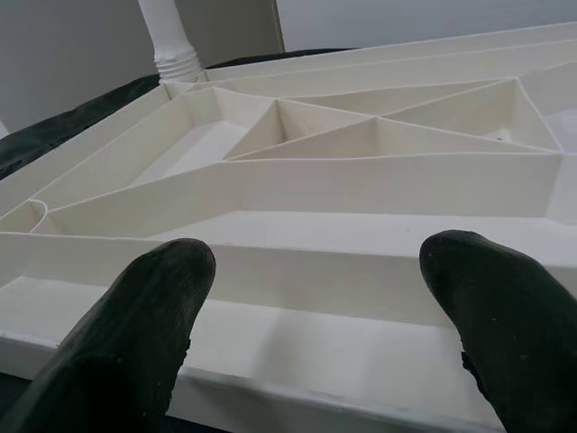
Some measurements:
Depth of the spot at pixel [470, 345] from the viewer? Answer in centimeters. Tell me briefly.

7.9 centimeters from the camera.

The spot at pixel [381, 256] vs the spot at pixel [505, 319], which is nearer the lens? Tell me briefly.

Should be the spot at pixel [505, 319].

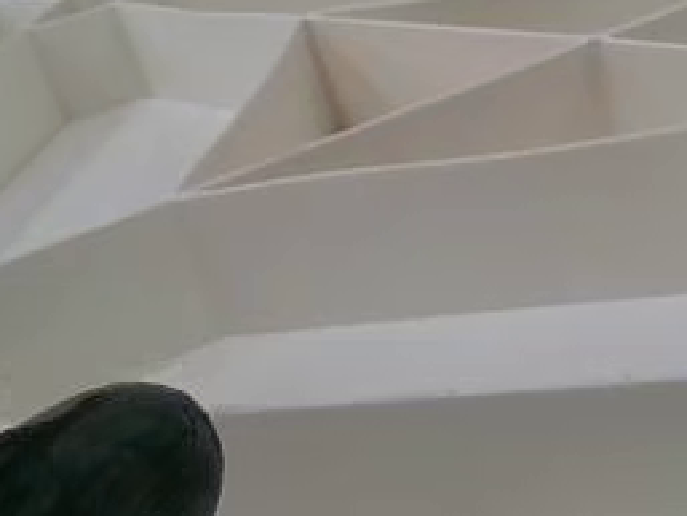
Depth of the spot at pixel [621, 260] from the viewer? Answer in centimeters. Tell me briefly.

18.6 centimeters from the camera.

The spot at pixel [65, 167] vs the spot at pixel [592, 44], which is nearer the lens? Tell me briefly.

Should be the spot at pixel [592, 44].

